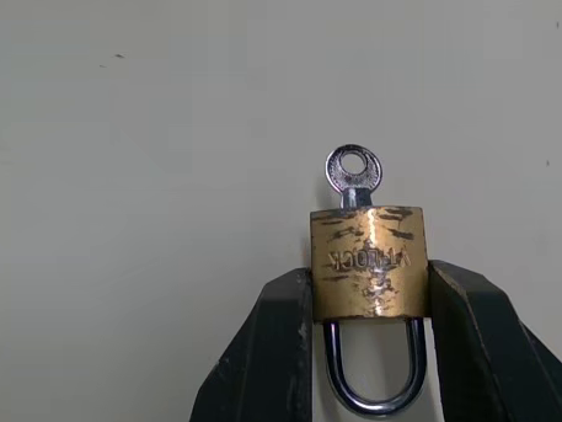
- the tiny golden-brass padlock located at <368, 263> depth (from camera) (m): 0.093
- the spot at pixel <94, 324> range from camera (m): 0.097
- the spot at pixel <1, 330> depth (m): 0.093
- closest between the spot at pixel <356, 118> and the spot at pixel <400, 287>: spot at pixel <400, 287>
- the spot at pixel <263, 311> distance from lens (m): 0.076
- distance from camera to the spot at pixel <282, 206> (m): 0.118
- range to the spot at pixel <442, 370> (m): 0.083
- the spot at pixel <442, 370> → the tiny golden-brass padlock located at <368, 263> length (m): 0.024
